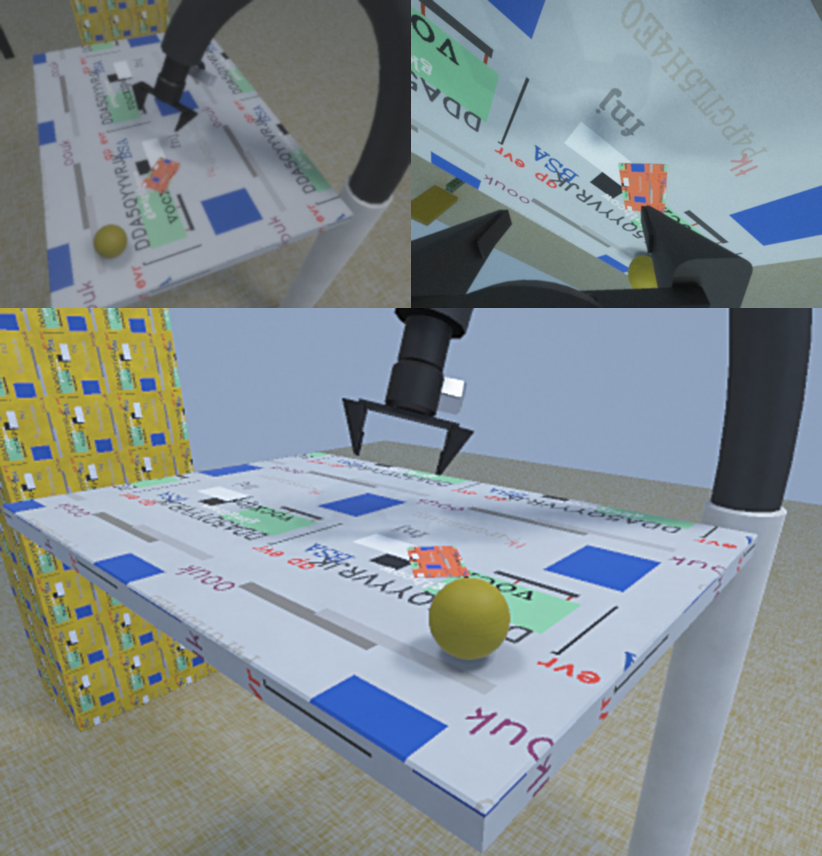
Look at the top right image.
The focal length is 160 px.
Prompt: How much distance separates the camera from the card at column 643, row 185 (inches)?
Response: 7.7 in

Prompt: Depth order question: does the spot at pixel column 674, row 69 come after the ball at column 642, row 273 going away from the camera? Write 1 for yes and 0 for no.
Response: 0

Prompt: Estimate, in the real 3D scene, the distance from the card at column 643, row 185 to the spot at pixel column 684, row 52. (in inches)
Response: 5.4 in

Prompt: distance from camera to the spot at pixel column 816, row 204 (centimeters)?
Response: 16.3 cm

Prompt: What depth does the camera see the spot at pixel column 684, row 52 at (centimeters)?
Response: 11.3 cm

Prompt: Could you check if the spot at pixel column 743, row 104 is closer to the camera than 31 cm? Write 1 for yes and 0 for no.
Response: 1

